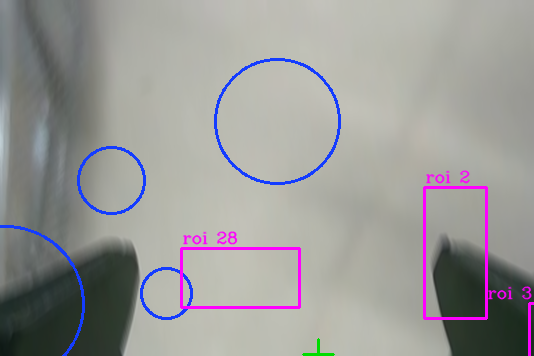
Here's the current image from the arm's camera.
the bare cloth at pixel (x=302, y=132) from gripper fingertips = 14 centimetres
